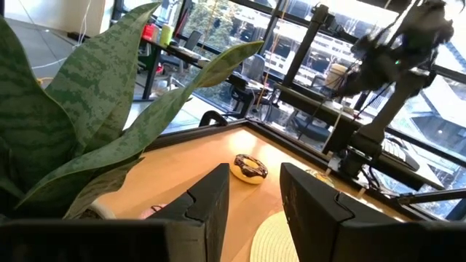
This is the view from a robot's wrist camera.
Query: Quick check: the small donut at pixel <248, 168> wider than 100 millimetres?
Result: no
